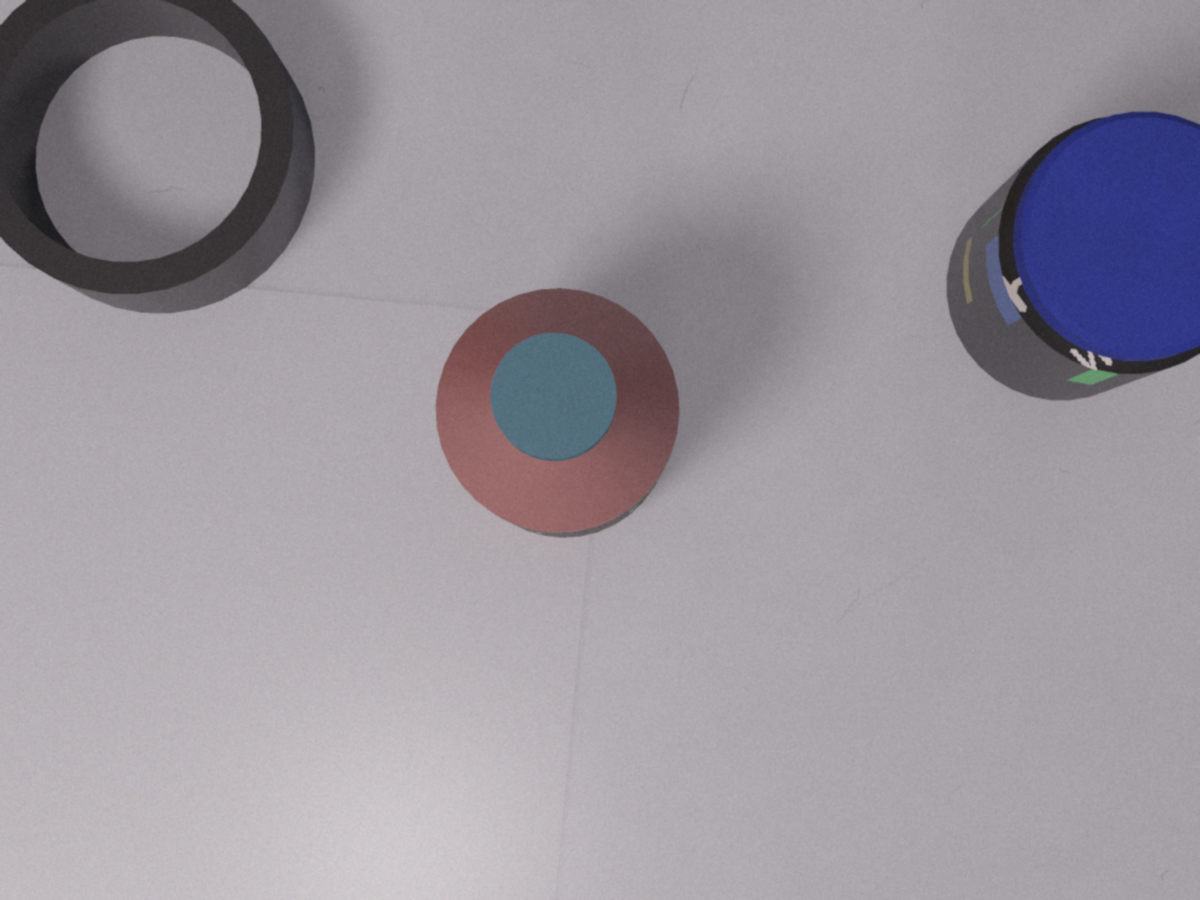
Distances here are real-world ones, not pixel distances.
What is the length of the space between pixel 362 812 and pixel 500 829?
0.042 m

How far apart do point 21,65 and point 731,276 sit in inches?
8.56

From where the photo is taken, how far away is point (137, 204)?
693mm

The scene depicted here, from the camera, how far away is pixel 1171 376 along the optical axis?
2.261 ft

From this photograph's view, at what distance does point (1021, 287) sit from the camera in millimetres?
591

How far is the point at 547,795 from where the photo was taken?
0.682m

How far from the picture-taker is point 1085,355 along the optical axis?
59.1 cm

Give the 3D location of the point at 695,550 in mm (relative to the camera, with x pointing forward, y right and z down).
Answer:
(687, 29, 30)

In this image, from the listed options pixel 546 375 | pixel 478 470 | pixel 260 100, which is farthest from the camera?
pixel 260 100

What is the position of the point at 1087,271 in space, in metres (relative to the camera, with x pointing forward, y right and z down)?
(0.574, 0.123, -0.045)

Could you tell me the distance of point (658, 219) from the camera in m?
0.692

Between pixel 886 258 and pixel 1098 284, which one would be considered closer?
pixel 1098 284

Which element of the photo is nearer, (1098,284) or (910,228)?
(1098,284)

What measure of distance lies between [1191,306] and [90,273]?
0.301 meters

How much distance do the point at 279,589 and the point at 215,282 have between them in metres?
0.095

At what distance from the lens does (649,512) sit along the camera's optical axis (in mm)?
687

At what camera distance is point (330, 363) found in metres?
0.689
